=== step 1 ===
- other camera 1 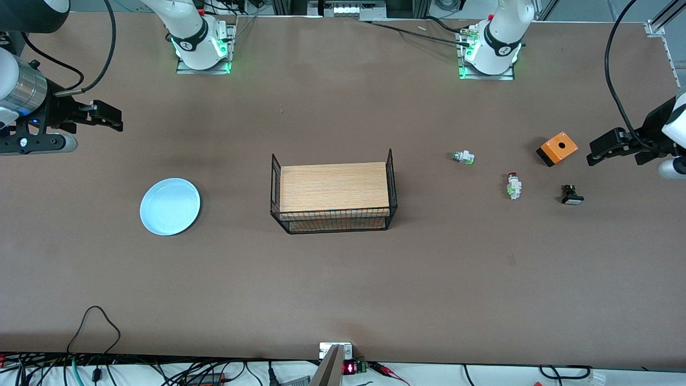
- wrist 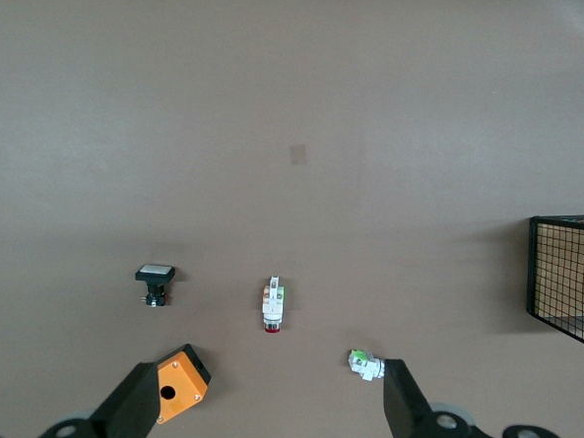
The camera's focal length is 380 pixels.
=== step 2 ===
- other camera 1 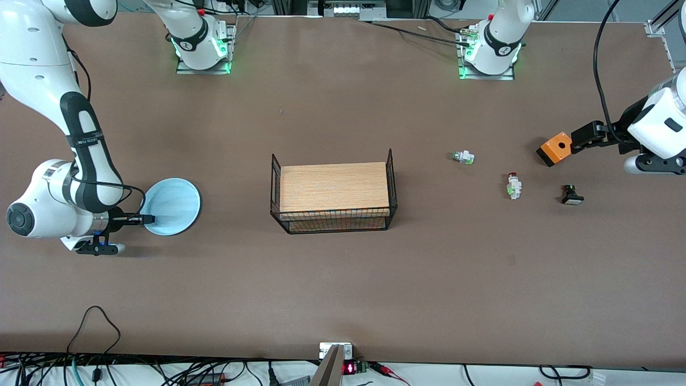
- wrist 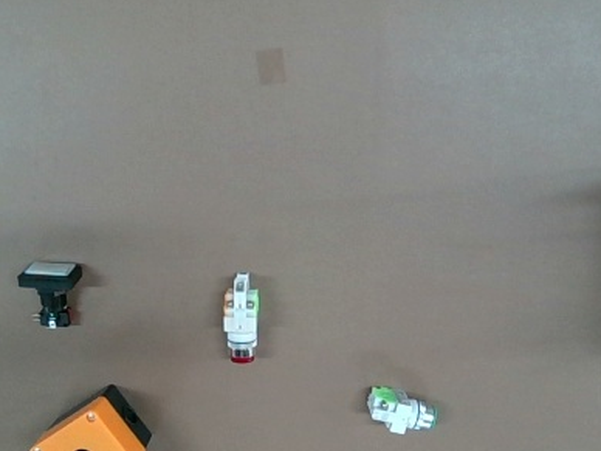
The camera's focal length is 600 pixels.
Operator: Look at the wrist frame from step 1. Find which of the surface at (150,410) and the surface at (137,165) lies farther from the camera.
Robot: the surface at (137,165)
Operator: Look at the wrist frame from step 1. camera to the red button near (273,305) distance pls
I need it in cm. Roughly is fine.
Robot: 56 cm
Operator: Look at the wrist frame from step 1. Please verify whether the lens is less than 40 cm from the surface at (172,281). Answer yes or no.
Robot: no
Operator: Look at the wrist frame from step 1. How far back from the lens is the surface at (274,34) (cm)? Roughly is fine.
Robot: 56 cm
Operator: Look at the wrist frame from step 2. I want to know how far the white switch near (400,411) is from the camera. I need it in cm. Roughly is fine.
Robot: 56 cm
